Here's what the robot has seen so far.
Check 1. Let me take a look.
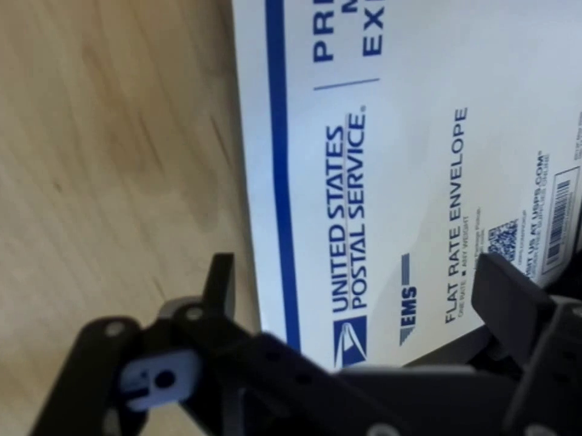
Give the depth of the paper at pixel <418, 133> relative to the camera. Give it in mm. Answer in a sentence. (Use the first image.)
Looking through the camera, the paper at pixel <418, 133> is about 188 millimetres away.
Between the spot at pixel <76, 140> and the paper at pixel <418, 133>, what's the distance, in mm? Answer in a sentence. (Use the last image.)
Between the spot at pixel <76, 140> and the paper at pixel <418, 133>, the distance is 131 millimetres.
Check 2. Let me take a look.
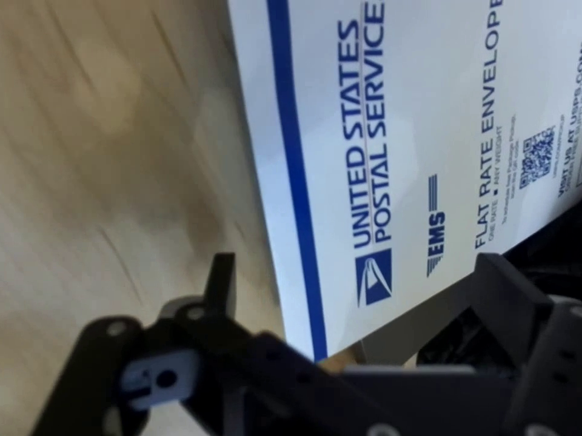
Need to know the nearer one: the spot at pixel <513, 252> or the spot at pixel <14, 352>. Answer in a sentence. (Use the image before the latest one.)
Between the spot at pixel <513, 252> and the spot at pixel <14, 352>, the one more in the foreground is the spot at pixel <14, 352>.
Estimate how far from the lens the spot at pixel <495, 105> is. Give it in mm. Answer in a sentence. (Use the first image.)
The distance between the camera and the spot at pixel <495, 105> comes out to 209 millimetres.
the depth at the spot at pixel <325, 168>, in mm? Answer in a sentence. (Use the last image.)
The depth of the spot at pixel <325, 168> is 141 millimetres.
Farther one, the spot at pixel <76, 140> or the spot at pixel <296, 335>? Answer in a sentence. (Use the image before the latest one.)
Of the pair the spot at pixel <76, 140> and the spot at pixel <296, 335>, the one farther out is the spot at pixel <296, 335>.
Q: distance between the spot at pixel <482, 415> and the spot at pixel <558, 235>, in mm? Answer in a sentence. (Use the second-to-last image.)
The segment joining the spot at pixel <482, 415> and the spot at pixel <558, 235> has a length of 226 millimetres.
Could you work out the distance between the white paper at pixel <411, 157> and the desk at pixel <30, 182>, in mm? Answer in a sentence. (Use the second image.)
The estimated distance from the desk at pixel <30, 182> to the white paper at pixel <411, 157> is 122 millimetres.
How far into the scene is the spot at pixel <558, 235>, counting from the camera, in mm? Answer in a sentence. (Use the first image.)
The spot at pixel <558, 235> has a depth from the camera of 273 millimetres.
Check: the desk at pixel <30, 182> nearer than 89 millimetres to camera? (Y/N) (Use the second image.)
N.
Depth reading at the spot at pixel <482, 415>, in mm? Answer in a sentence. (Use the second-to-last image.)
The camera is separated from the spot at pixel <482, 415> by 85 millimetres.
